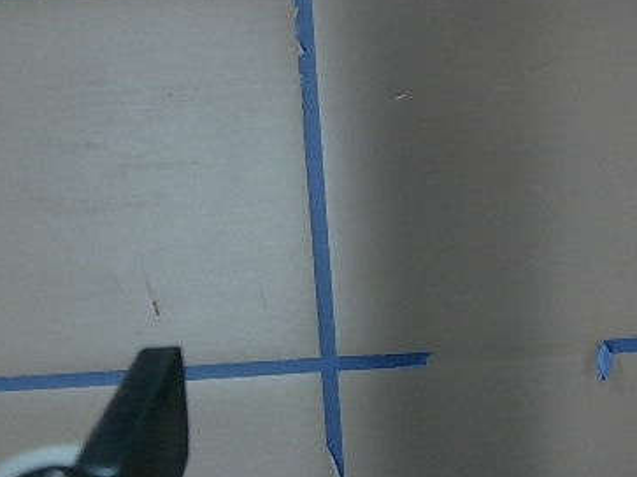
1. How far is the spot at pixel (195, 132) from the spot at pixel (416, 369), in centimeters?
Roughly 19.6 centimeters
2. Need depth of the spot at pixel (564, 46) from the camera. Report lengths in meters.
Roughly 0.441 meters
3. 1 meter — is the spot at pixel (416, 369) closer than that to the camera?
Yep
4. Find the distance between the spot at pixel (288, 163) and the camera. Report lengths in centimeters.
Roughly 47.1 centimeters
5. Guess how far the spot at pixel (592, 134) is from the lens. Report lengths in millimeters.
Roughly 456 millimeters
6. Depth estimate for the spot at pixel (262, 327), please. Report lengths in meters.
Roughly 0.506 meters
